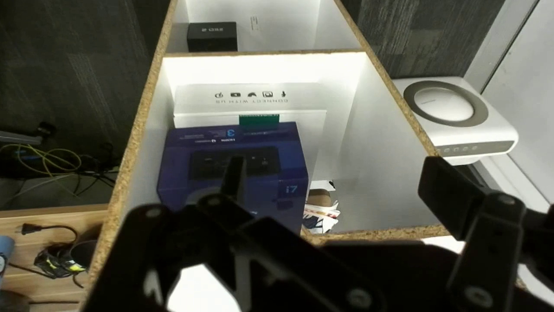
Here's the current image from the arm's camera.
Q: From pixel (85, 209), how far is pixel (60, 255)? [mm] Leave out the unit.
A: 180
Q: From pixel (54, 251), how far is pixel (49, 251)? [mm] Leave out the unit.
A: 11
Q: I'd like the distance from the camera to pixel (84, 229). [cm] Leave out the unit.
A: 74.9
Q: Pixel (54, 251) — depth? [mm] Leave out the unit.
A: 793
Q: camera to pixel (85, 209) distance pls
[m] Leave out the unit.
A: 0.714
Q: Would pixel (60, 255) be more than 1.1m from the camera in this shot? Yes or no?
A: no
